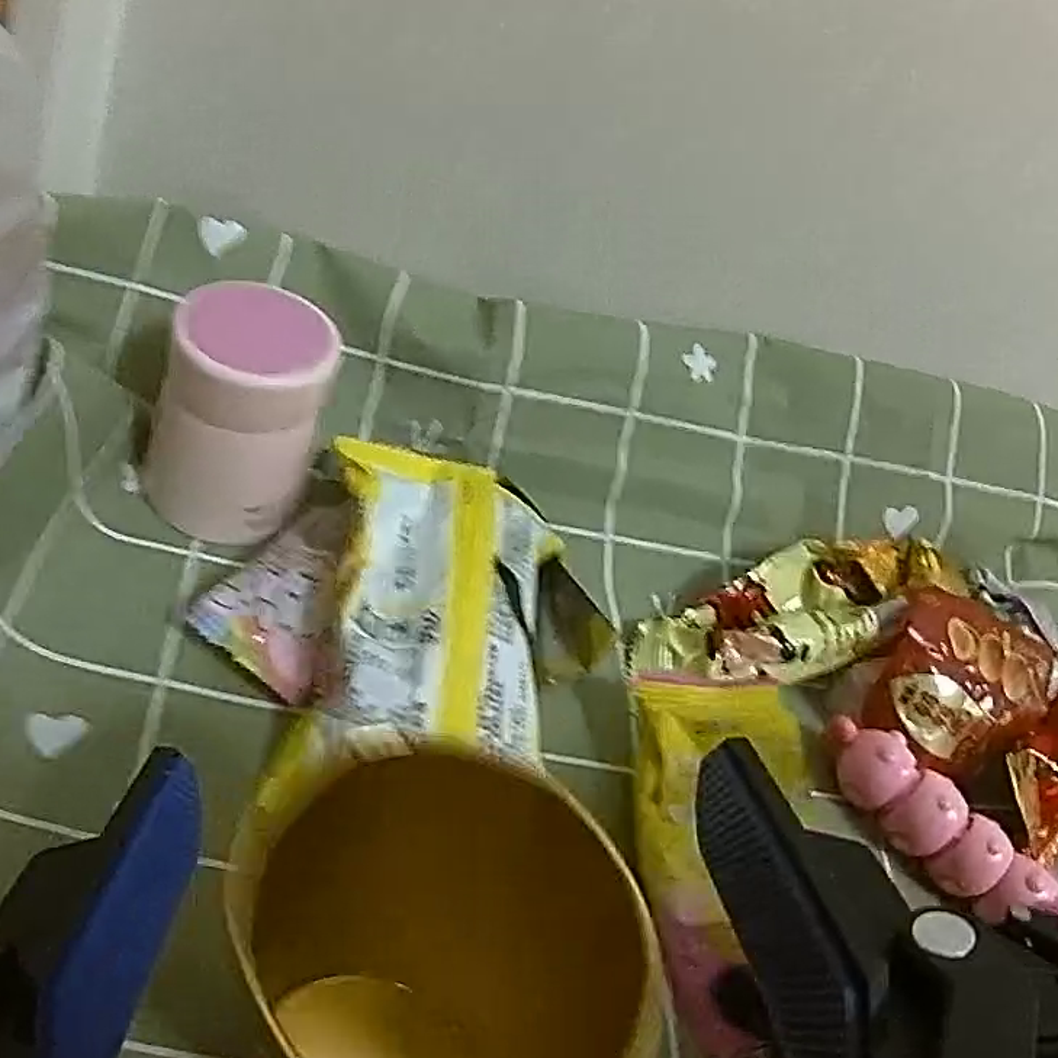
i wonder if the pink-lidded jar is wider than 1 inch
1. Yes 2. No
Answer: 1.
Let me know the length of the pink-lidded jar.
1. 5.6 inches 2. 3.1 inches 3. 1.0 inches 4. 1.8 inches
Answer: 2.
